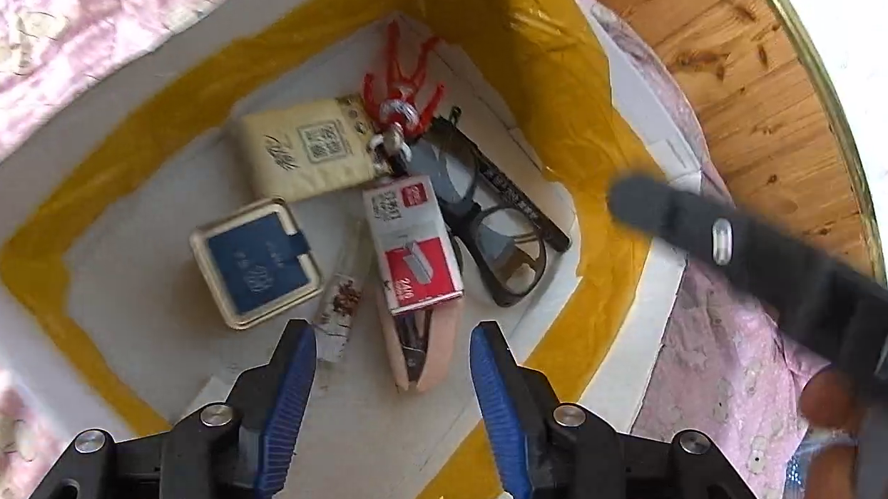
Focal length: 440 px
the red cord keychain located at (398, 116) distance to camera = 257 millimeters
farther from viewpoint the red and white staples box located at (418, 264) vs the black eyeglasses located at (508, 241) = The black eyeglasses
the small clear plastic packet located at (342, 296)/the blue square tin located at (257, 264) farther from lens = The small clear plastic packet
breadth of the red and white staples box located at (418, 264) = 37 millimeters
